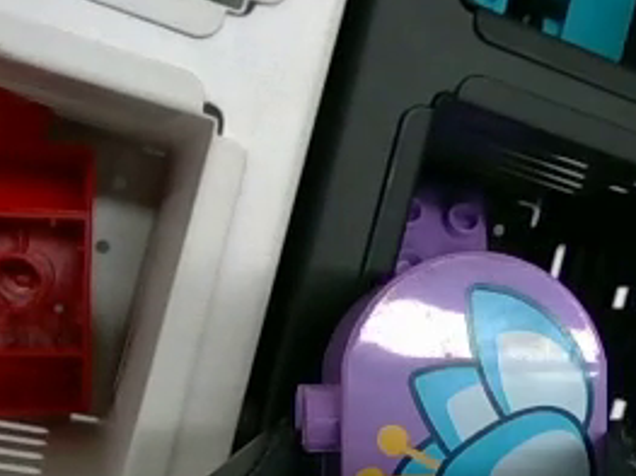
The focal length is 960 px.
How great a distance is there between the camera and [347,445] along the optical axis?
13.1 centimetres

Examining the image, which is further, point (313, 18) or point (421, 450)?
point (313, 18)

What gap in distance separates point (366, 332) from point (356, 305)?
0.017 metres

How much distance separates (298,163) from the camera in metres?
0.168

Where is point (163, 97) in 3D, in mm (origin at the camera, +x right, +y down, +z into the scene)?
(-24, -22, 161)

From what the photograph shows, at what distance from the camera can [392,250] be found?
0.564 ft

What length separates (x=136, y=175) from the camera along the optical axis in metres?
0.263

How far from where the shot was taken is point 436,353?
133mm

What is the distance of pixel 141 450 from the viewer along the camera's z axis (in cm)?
16.2

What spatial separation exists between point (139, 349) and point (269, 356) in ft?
0.119

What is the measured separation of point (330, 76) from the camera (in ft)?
0.572

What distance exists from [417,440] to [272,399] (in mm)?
43

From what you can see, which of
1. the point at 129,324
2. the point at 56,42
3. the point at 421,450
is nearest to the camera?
the point at 421,450

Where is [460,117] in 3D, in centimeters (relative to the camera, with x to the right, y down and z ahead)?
(2.7, -2.3, 18.3)

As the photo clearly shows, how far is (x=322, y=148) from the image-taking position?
0.172 meters

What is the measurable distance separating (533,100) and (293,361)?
65mm

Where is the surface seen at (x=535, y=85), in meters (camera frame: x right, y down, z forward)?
(0.041, -0.028, 0.178)

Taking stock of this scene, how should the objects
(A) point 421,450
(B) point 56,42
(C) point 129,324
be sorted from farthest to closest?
(C) point 129,324
(B) point 56,42
(A) point 421,450

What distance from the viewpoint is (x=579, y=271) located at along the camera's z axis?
0.260 meters

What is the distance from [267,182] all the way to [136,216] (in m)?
0.107

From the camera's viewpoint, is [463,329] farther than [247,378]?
No

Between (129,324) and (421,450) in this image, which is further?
(129,324)

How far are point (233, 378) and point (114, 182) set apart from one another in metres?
0.111
